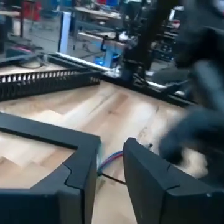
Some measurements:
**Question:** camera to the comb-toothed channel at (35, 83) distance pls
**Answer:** 50.2 centimeters

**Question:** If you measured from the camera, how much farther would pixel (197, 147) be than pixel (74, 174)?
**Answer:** 9.3 centimeters

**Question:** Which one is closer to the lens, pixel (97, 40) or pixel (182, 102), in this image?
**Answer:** Pixel (182, 102)

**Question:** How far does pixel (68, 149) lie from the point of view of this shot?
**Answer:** 35.9 centimeters

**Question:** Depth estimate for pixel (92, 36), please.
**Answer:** 227.1 centimeters

